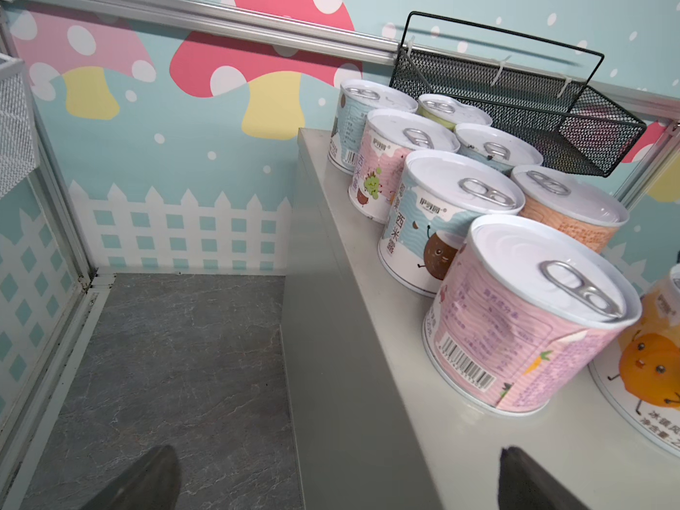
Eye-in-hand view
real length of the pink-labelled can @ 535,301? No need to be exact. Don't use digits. nine centimetres
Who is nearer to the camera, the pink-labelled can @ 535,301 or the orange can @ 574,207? the pink-labelled can
